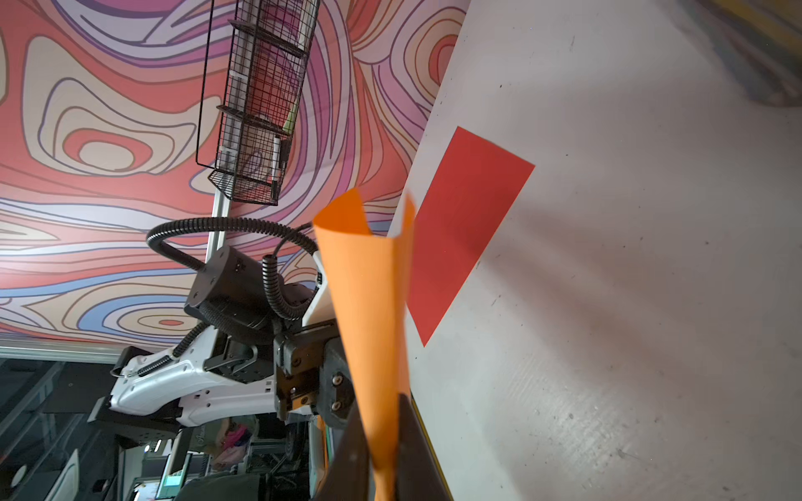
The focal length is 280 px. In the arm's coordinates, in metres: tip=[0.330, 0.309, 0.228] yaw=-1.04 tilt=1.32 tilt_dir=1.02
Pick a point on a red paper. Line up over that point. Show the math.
Red paper: pixel (480, 178)
Spot straight below the gripper: (685, 427)
Offset right in the picture ≈ -0.105 m
Offset up in the picture ≈ 0.299 m
Picture right, in the arm's axes = (cos(yaw), sin(yaw)) = (cos(-1.04), sin(-1.04)) = (0.506, -0.862)
Picture up, in the arm's axes = (-sin(yaw), cos(yaw)) = (0.862, 0.506)
Move = offset right × picture right + offset up × picture up = -0.105 × (0.506, -0.862) + 0.299 × (0.862, 0.506) = (0.205, 0.242) m
Target = tip + move = (0.330, 0.309) + (0.205, 0.242) = (0.535, 0.551) m
Length of the move = √(0.205² + 0.242²) = 0.317 m
Lined up already (within 0.02 m)? 0.317 ≥ 0.02, so no
